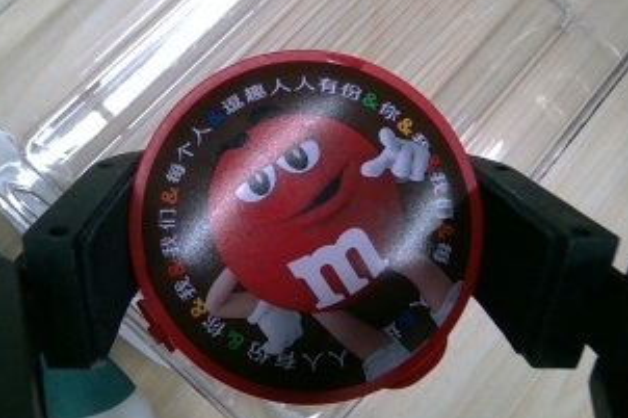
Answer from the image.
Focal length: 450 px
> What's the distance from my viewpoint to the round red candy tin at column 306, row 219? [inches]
3.1in or so.
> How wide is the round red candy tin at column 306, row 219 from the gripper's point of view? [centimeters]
Approximately 6.3cm.
